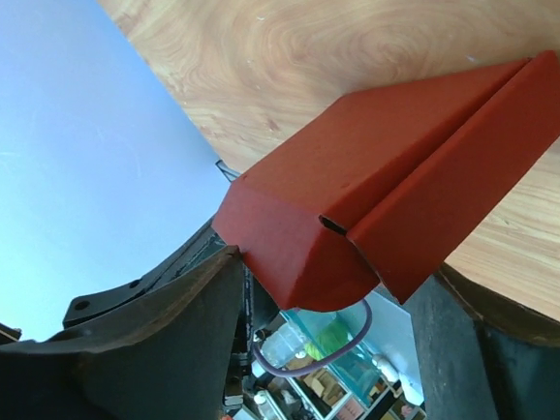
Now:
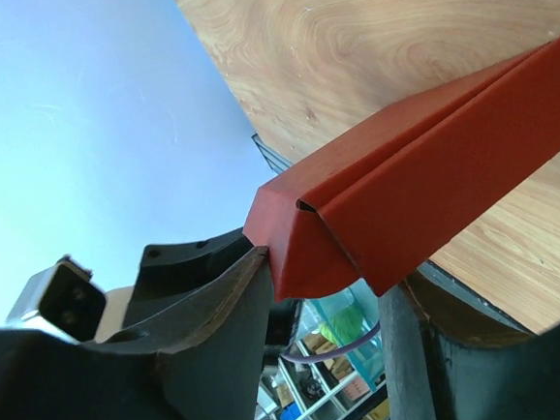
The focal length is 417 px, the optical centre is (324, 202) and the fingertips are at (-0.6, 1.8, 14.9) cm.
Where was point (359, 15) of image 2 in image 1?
[310, 15]
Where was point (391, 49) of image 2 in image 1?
[344, 42]
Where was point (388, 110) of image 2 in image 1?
[349, 104]
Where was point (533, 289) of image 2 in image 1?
[502, 253]
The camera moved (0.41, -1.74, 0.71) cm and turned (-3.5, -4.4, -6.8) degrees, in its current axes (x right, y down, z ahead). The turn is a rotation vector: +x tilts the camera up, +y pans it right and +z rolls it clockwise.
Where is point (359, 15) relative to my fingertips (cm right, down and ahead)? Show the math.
In image 1: (310, 15)
Lens distortion: small
Corrected for the turn = (310, 15) rotated by (3.5, 4.4, 6.8) degrees = (367, -15)
Parallax in y = -15 - 15 = -30 px
Pixels from centre = -15 - 202 = -217 px
Depth = (focal length × move down - pixels from centre × move ahead) / parallax = (417 × (-1.74) - (-217) × 0.71) / (-30) = (-725.58 - (-154.07)) / (-30) = -571.51 / (-30) = 19.1 cm
Right of the camera = (x - centre x) × depth / focal length = (359 - 324) × 19.1 / 417 = 1.6 cm
Down from the camera = (y - centre y) × depth / focal length = (15 - 202) × 19.1 / 417 = -8.6 cm
From the fingertips = (right, down, depth) - fingertips = (1.6, -8.6, 19.1) - (-0.6, 1.8, 14.9) = (2.2, -10.4, 4.2) cm
Between the fingers? no
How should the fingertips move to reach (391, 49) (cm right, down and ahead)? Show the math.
In image 1: (344, 42)
Lens distortion: small
Corrected for the turn = (344, 42) rotated by (3.5, 4.4, 6.8) degrees = (398, 16)
Parallax in y = 16 - 49 = -33 px
Pixels from centre = 16 - 202 = -186 px
Depth = (focal length × move down - pixels from centre × move ahead) / parallax = (417 × (-1.74) - (-186) × 0.71) / (-33) = (-725.58 - (-132.06)) / (-33) = -593.52 / (-33) = 18.0 cm
Right of the camera = (x - centre x) × depth / focal length = (391 - 324) × 18.0 / 417 = 2.9 cm
Down from the camera = (y - centre y) × depth / focal length = (49 - 202) × 18.0 / 417 = -6.6 cm
From the fingertips = (right, down, depth) - fingertips = (2.9, -6.6, 18.0) - (-0.6, 1.8, 14.9) = (3.5, -8.4, 3.1) cm
Between the fingers? no
